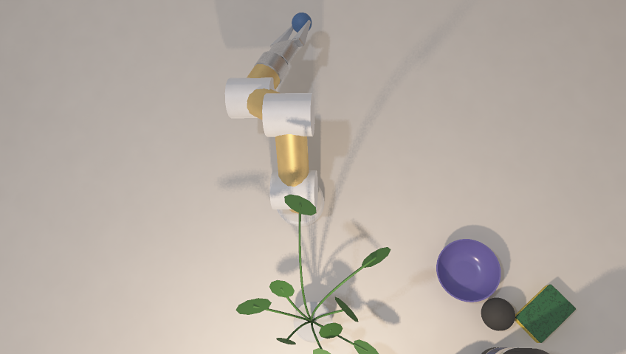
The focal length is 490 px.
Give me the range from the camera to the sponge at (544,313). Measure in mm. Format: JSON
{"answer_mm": 1003}
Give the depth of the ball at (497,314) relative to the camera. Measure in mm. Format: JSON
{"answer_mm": 977}
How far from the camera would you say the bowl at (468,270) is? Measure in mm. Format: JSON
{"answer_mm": 1070}
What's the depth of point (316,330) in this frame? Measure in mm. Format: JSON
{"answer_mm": 993}
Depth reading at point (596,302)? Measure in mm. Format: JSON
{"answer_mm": 1027}
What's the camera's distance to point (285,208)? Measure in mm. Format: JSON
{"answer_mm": 1040}
